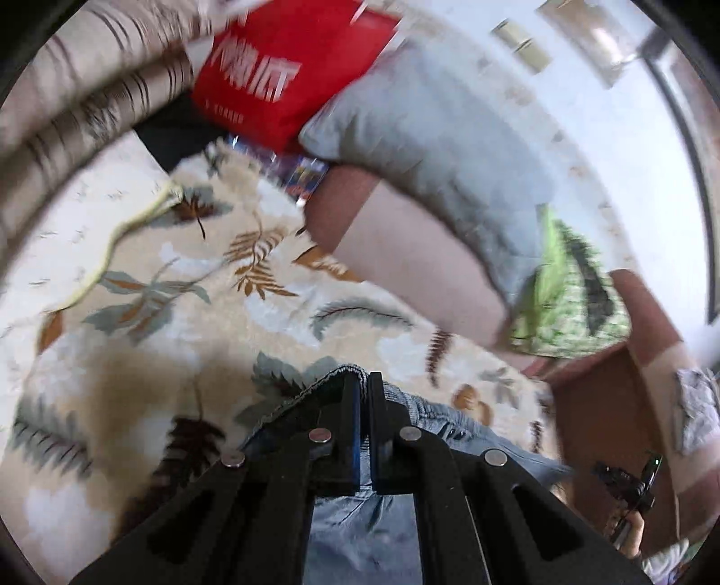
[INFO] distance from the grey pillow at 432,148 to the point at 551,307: 16.0 in.
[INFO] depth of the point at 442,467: 2.5 in.
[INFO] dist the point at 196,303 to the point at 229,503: 9.7 in.
